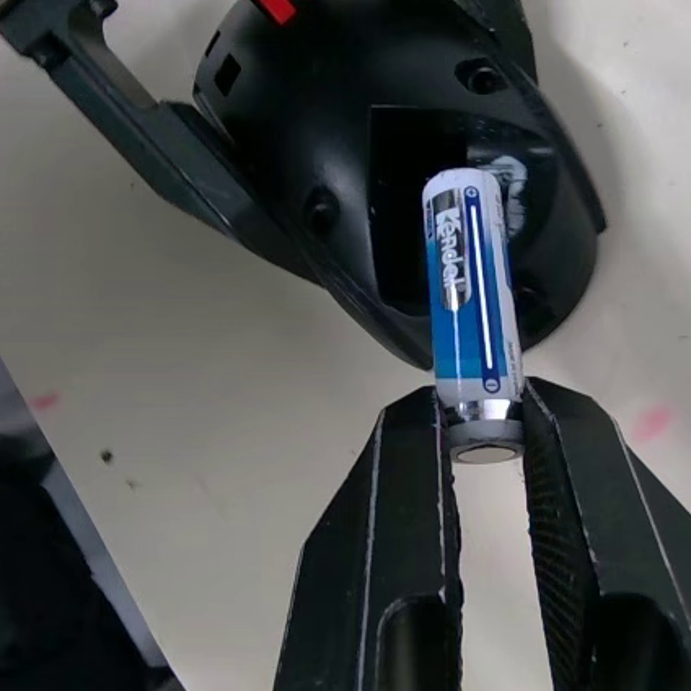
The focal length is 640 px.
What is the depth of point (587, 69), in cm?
15.3
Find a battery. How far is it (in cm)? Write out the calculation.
Position in the image: (471, 313)
Edge pixels: (431, 318), (514, 310)
Size in pixels = √((514 − 431)² + (318 − 310)²) = 83 px
True size ≈ 1.3 cm
Distance = focal length × true size ÷ size in pixels = 640 × 1.3 ÷ 83 = 10.0 cm
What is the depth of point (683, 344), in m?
0.14
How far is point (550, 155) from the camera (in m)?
0.12
